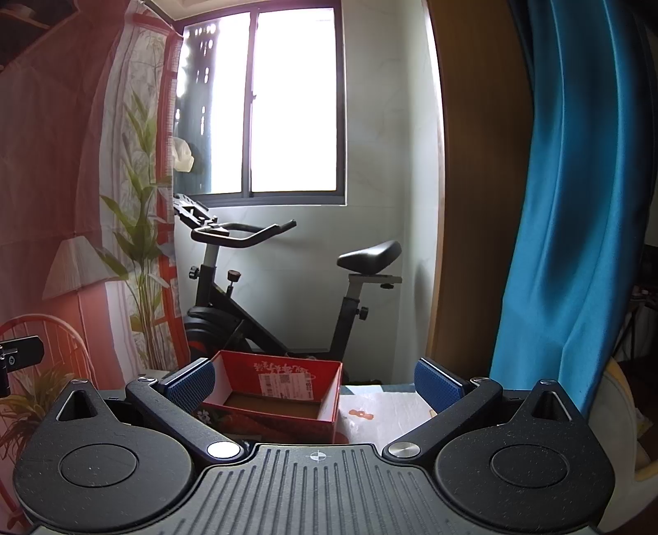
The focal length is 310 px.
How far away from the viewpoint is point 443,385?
0.11m

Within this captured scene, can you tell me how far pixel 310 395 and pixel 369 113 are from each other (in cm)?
122.2

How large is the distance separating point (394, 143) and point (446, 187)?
66.9 cm

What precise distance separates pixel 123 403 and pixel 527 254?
0.63 m

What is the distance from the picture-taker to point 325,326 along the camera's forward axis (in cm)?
149.3

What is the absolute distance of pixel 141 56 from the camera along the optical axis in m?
0.63

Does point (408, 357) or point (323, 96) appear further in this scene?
point (323, 96)

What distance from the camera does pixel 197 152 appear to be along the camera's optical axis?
4.994 ft

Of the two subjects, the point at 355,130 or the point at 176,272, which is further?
the point at 355,130

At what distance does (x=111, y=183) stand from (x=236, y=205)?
0.87 meters

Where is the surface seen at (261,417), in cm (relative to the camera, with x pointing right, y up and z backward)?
(-9.5, -22.7, -49.5)

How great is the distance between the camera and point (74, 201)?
0.53 meters

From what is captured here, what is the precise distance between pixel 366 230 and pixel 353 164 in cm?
31.2

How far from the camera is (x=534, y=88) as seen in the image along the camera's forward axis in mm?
604

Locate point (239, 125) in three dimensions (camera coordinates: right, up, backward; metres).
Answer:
(-0.413, 0.866, -1.456)

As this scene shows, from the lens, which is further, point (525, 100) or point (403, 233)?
point (403, 233)

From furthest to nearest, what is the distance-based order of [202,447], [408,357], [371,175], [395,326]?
[395,326] > [371,175] > [408,357] > [202,447]

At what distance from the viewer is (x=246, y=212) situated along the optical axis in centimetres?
141.4

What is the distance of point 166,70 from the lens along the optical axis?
0.79 metres

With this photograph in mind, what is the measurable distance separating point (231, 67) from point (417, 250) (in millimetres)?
1446

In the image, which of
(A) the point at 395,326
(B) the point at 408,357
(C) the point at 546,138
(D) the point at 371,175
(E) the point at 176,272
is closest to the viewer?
(C) the point at 546,138

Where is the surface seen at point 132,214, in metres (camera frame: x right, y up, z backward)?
(-0.541, 0.213, -0.770)

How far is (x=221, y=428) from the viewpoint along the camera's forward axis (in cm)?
51.6
